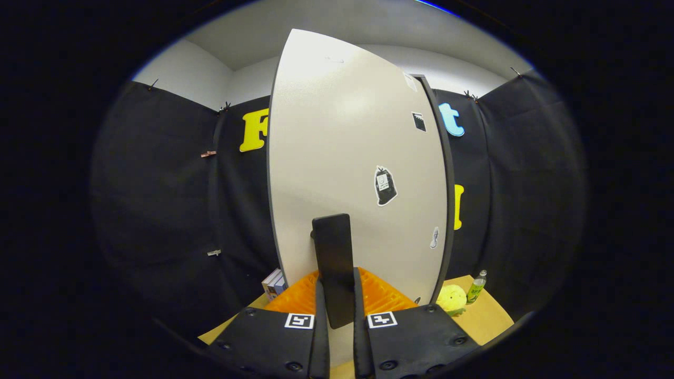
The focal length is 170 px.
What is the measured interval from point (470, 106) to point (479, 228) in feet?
3.273

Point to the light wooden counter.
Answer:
[489, 316]

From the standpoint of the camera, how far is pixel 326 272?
12.0 centimetres

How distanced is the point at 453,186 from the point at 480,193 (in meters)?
0.801

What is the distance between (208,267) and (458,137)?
171.5 centimetres

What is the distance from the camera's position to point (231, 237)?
2.608 ft

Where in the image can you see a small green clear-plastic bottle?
(476, 288)

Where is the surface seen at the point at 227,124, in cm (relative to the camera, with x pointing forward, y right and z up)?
(82.5, -71.5, 52.0)

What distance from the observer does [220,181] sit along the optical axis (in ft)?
2.613

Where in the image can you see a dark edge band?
(449,168)

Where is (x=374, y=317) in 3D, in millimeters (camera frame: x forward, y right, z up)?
(66, 17, -71)

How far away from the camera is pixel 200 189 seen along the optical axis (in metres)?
0.719

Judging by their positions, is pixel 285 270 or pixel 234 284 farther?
pixel 234 284

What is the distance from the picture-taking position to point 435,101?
0.324 metres

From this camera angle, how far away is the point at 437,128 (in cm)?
32.7

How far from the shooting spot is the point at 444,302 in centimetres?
47.2

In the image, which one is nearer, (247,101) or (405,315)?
(405,315)

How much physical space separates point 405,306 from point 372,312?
2.1cm

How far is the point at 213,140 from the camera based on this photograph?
31.34 inches
